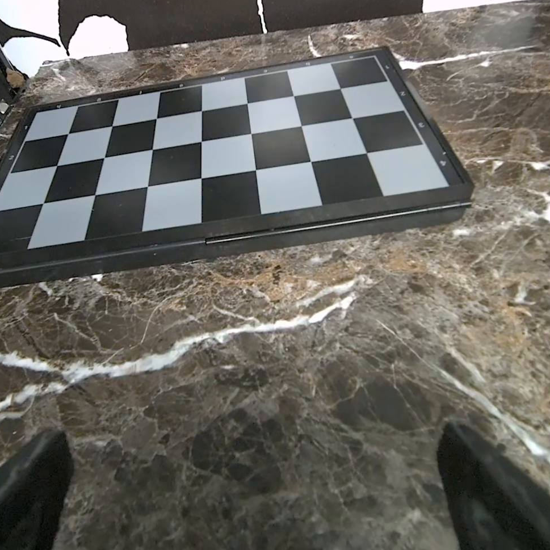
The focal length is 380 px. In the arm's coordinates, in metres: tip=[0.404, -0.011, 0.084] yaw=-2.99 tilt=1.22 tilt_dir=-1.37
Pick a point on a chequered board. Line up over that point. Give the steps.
Chequered board: pixel (214, 154)
Going straight down, the gripper lands at: (270, 499)
Offset right in the image: about -0.025 m
Offset up in the image: about 0.159 m
Image right, in the arm's axes = (cos(yaw), sin(yaw)) = (cos(-2.99), sin(-2.99)) = (-0.989, -0.151)
Image up, in the arm's axes = (-sin(yaw), cos(yaw)) = (0.151, -0.989)
Move = offset right * image right + offset up * image up = -0.025 * (-0.989, -0.151) + 0.159 * (0.151, -0.989) = (0.049, -0.153) m
New position = tip + move = (0.404, -0.011) + (0.049, -0.153) = (0.453, -0.164) m
Distance to move = sqrt(0.049^2 + (-0.153)^2) = 0.161 m
Lined up to begin with (within 0.02 m)? 0.161 >= 0.02, so no
